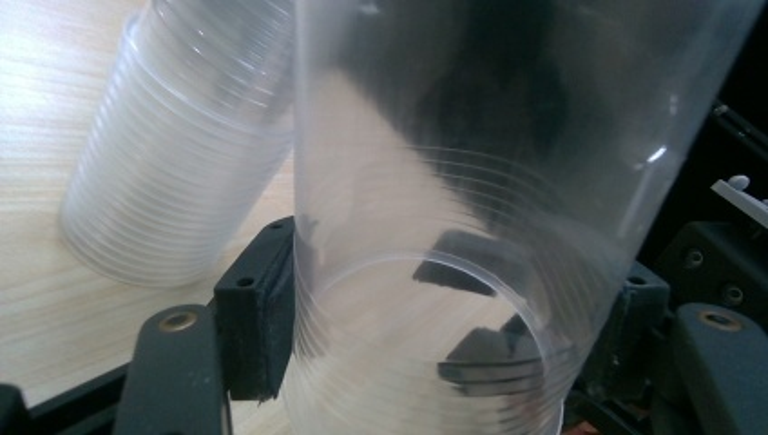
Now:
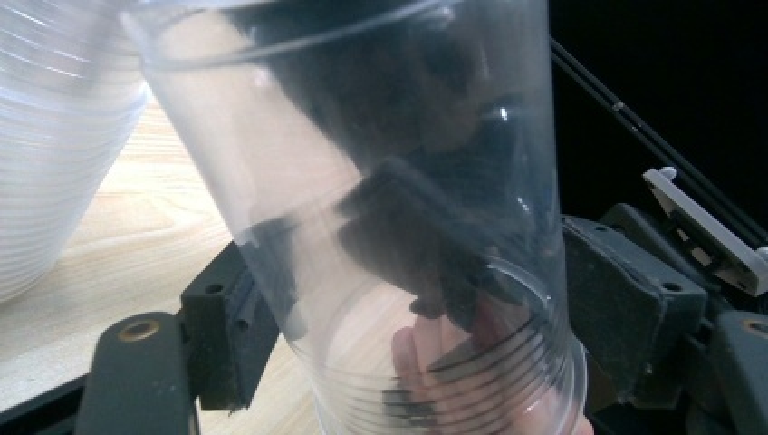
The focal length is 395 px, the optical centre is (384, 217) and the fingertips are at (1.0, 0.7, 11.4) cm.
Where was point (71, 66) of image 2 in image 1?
[263, 98]
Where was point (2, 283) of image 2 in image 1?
[178, 269]
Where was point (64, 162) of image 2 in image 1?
[243, 174]
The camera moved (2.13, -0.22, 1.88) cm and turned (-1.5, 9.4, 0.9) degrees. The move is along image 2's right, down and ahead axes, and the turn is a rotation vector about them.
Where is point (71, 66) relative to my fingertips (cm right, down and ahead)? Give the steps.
Same point in image 1: (263, 98)
Lens distortion: small
Corrected for the turn = (263, 98) rotated by (1.5, -9.4, -0.9) degrees = (184, 81)
Shift in x = 184 − 71 = 113 px
Pixels from centre = 184 − 384 = -200 px
Depth = (focal length × move right − pixels from centre × move ahead) / shift = (395 × 2.13 − (-200) × 1.88) / 113 = (841.35 − (-376)) / 113 = 1217.35 / 113 = 10.8 cm
Right of the camera ≈ -8.7 cm
Down from the camera ≈ -4.2 cm
Offset = (right, down, depth) − fingertips = (-8.7, -4.2, 10.8) − (1.0, 0.7, 11.4) = (-9.7, -4.9, -0.6) cm
Would closing now pinch that exact spot? no
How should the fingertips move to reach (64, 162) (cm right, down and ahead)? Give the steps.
Same point in image 1: (243, 174)
Lens distortion: small
Corrected for the turn = (243, 174) rotated by (1.5, -9.4, -0.9) degrees = (163, 163)
Shift in x = 163 − 64 = 99 px
Pixels from centre = 163 − 384 = -221 px
Depth = (focal length × move right − pixels from centre × move ahead) / shift = (395 × 2.13 − (-221) × 1.88) / 99 = (841.35 − (-415.48)) / 99 = 1256.83 / 99 = 12.7 cm
Right of the camera = (x − centre x) × depth / focal length = (64 − 384) × 12.7 / 395 = -10.3 cm
Down from the camera = (y − centre y) × depth / focal length = (162 − 217) × 12.7 / 395 = -1.8 cm
Offset = (right, down, depth) − fingertips = (-10.3, -1.8, 12.7) − (1.0, 0.7, 11.4) = (-11.3, -2.5, 1.3) cm
Would closing now pinch that exact spot? no
